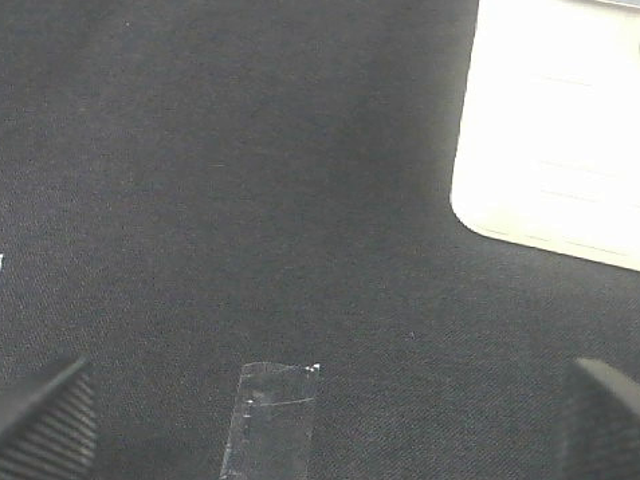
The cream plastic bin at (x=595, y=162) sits 254mm from the gripper's fingertips.
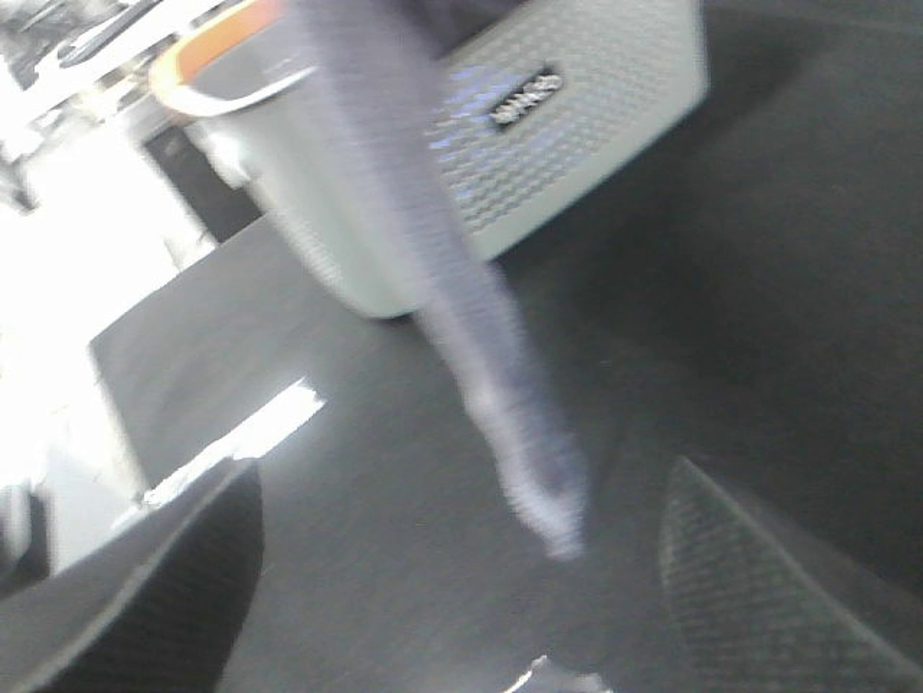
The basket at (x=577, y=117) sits 396mm from the gripper's fingertips.
